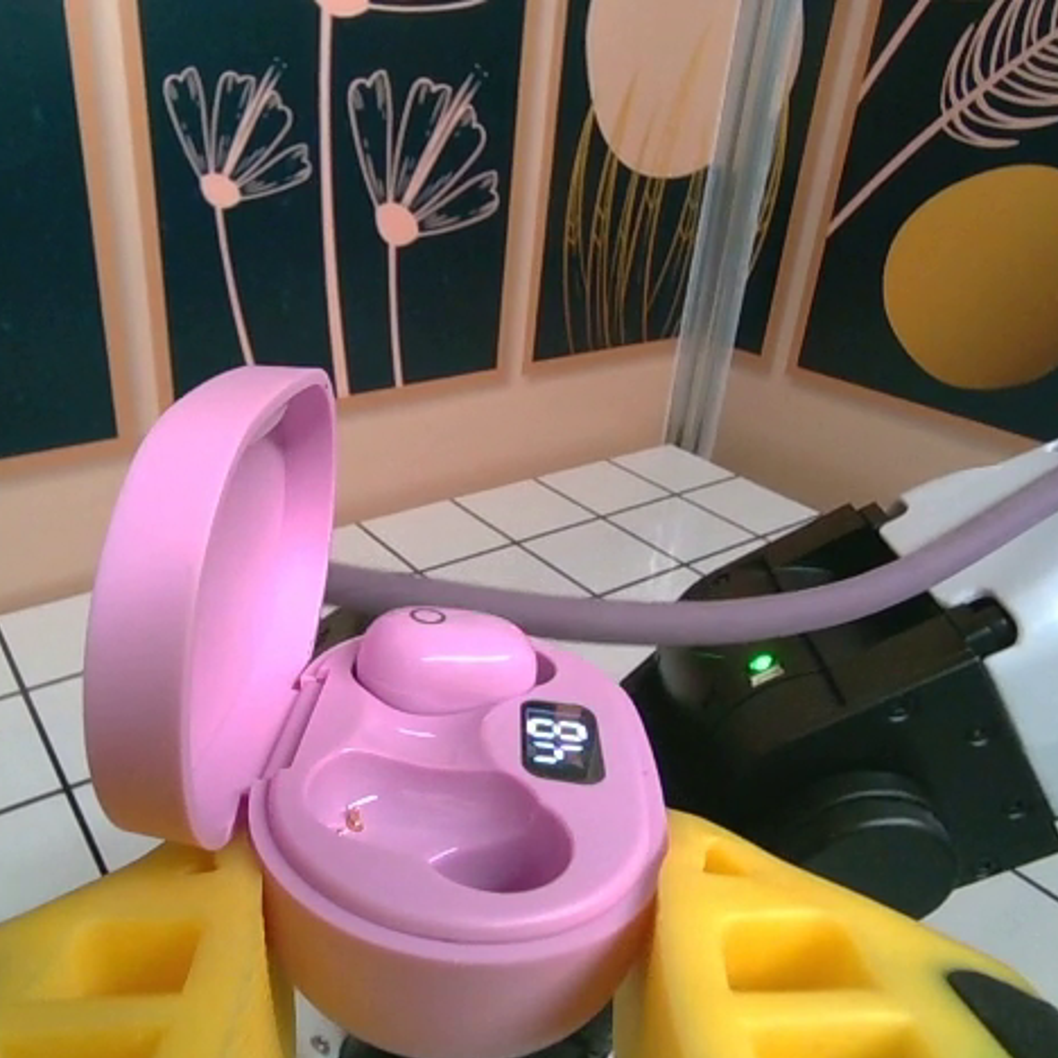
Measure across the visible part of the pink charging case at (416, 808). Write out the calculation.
Actual size ≈ 5.7 cm
Endpoints: (120, 494), (602, 1005)
Apparent size = √((602 − 120)² + (1005 − 494)²) = 702 px
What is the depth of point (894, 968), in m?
0.06
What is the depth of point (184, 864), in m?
0.08
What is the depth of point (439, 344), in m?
0.78
